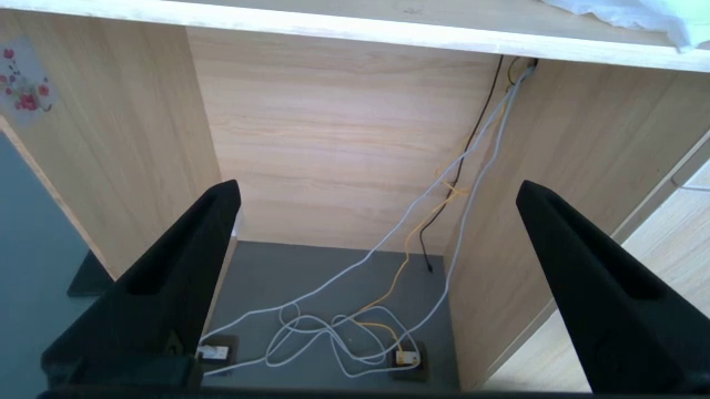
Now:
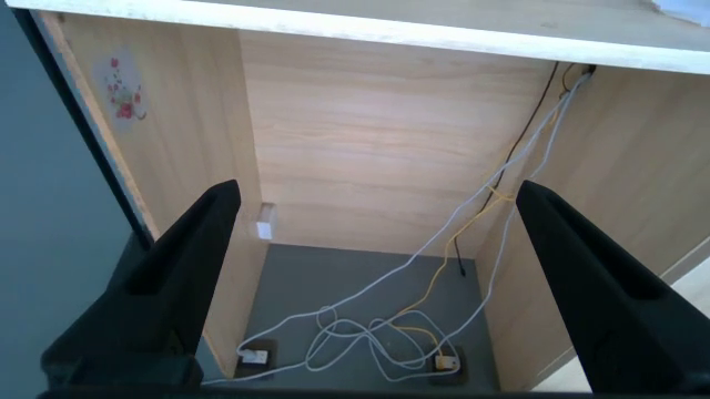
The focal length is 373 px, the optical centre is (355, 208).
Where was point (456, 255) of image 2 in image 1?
[422, 251]
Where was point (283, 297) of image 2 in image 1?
[247, 293]
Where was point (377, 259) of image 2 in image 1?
[344, 256]
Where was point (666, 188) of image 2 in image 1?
[590, 179]
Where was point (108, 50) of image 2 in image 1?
[3, 41]
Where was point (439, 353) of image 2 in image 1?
[399, 348]
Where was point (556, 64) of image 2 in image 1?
[501, 58]
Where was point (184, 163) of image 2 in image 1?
[114, 156]
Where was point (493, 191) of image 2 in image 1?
[449, 186]
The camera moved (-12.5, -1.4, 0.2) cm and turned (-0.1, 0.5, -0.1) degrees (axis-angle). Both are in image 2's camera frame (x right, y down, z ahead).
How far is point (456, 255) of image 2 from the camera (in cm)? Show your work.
In image 1: (422, 251)
Lens distortion: small
Without the rotation = (422, 251) rotated by (0.1, -0.5, 0.1) degrees = (419, 250)
Parallax in x = 419 − 456 = -37 px
Pixels from centre = 419 − 355 = 64 px
Depth = (focal length × move right − pixels from centre × move ahead) / parallax = (373 × (-12.5) − 64 × 0.2) / (-37) = (-4662.5 − 12.8) / (-37) = -4675.3 / (-37) = 126.4 cm
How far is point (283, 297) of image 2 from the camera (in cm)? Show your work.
In image 1: (247, 293)
Lens distortion: small
Without the rotation = (247, 293) rotated by (0.1, -0.5, 0.1) degrees = (243, 292)
Parallax in x = 243 − 283 = -40 px
Pixels from centre = 243 − 355 = -112 px
Depth = (focal length × move right − pixels from centre × move ahead) / parallax = (373 × (-12.5) − (-112) × 0.2) / (-40) = (-4662.5 − (-22.4)) / (-40) = -4640.1 / (-40) = 116.0 cm
